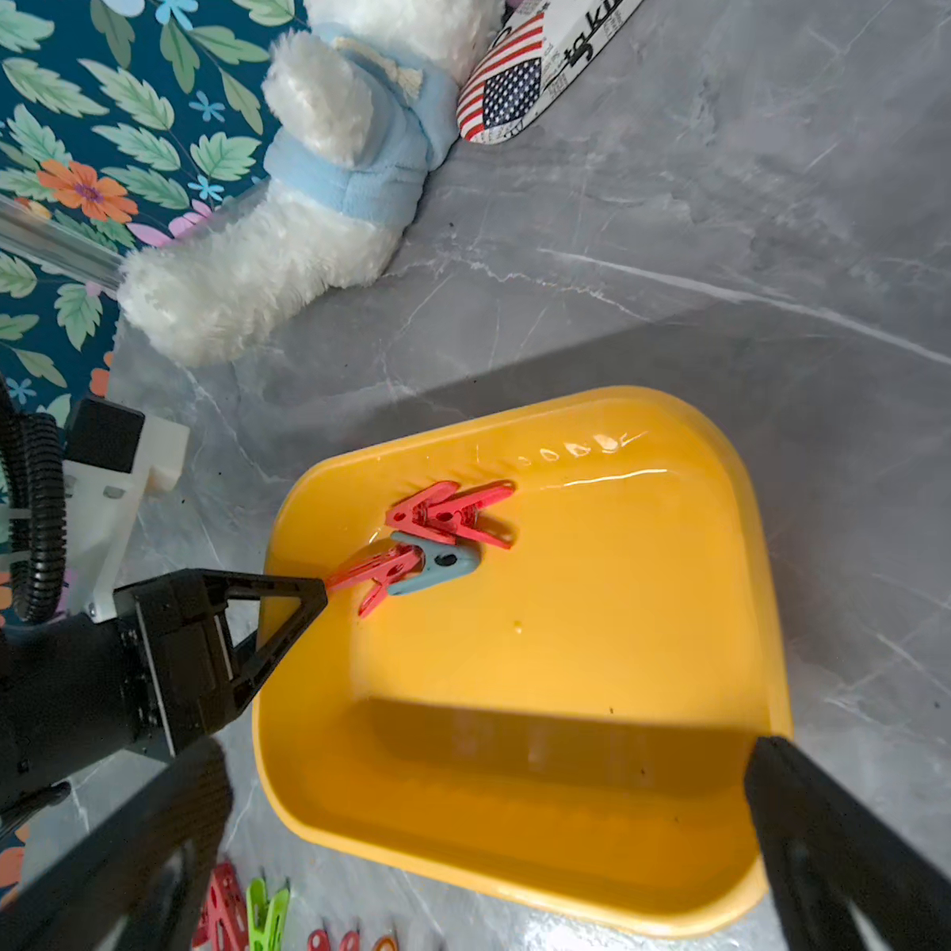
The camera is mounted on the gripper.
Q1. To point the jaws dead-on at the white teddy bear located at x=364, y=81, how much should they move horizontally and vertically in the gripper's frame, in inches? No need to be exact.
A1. left by 2; up by 5

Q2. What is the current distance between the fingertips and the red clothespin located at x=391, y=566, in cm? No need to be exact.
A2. 20

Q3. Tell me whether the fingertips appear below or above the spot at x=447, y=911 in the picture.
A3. Above.

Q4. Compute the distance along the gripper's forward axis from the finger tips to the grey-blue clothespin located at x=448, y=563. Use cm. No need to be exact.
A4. 17

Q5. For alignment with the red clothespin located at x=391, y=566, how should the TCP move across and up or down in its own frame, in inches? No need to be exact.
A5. left by 2; down by 4

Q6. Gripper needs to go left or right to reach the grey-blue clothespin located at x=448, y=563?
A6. left

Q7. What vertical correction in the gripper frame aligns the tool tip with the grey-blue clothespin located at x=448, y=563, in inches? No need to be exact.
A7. down by 3

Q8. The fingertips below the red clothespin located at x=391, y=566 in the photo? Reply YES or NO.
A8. YES.

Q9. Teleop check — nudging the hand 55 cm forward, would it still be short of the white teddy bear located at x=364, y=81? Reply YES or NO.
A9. NO.

